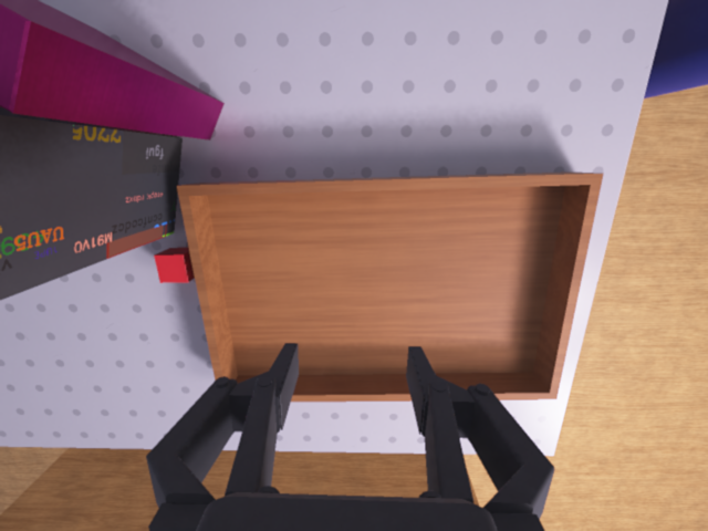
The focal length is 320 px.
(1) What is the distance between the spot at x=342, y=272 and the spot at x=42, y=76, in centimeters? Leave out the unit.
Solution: 21.6
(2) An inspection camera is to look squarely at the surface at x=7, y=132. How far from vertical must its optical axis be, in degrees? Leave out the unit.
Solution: 90
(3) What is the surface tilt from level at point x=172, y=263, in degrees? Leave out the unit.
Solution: 0
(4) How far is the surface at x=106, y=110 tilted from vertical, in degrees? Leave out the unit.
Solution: 0
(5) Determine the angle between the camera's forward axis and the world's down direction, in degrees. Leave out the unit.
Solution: 18
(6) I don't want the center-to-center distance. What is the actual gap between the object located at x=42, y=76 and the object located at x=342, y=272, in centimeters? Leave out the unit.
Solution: 3.3
